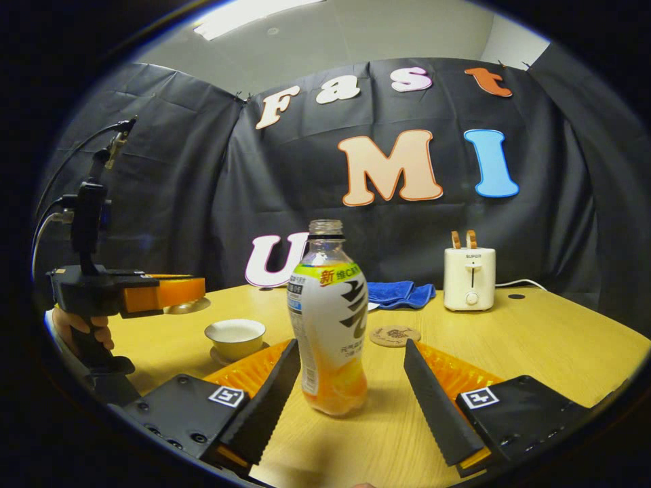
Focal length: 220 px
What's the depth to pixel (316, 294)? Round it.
Around 15 centimetres.
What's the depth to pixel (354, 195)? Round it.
Around 85 centimetres.
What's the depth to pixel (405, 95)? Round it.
Around 74 centimetres.
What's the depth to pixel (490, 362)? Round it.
Around 21 centimetres.
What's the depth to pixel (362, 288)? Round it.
Around 16 centimetres.
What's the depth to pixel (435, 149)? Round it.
Around 71 centimetres.
